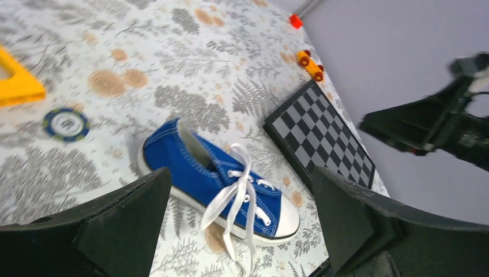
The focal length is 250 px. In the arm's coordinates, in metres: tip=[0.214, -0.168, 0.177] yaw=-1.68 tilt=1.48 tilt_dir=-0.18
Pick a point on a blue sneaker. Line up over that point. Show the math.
Blue sneaker: at (238, 200)
Where the gripper would land: (140, 227)
Offset right in the image ≈ 0.081 m
Offset up in the image ≈ 0.031 m
Image right, in the arm's axes = (cos(yaw), sin(yaw)) = (cos(-1.68), sin(-1.68)) = (-0.109, -0.994)
Image up, in the arm's axes = (-sin(yaw), cos(yaw)) = (0.994, -0.109)
Move = offset right × image right + offset up × image up = 0.081 × (-0.109, -0.994) + 0.031 × (0.994, -0.109) = (0.022, -0.084) m
New position = tip + move = (0.214, -0.168) + (0.022, -0.084) = (0.236, -0.252) m
Distance to move = √(0.022² + (-0.084)²) = 0.087 m
Already lined up (within 0.02 m)? 0.087 ≥ 0.02, so no
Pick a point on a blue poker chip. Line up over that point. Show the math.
Blue poker chip: at (65, 122)
Where the gripper would land: (140, 227)
Offset right in the image ≈ -0.101 m
Offset up in the image ≈ 0.089 m
Image right, in the arm's axes = (cos(yaw), sin(yaw)) = (cos(-1.68), sin(-1.68)) = (-0.109, -0.994)
Image up, in the arm's axes = (-sin(yaw), cos(yaw)) = (0.994, -0.109)
Move = offset right × image right + offset up × image up = -0.101 × (-0.109, -0.994) + 0.089 × (0.994, -0.109) = (0.099, 0.091) m
New position = tip + move = (0.214, -0.168) + (0.099, 0.091) = (0.313, -0.077) m
Distance to move = √(0.099² + 0.091²) = 0.134 m
Already lined up (within 0.02 m)? 0.134 ≥ 0.02, so no
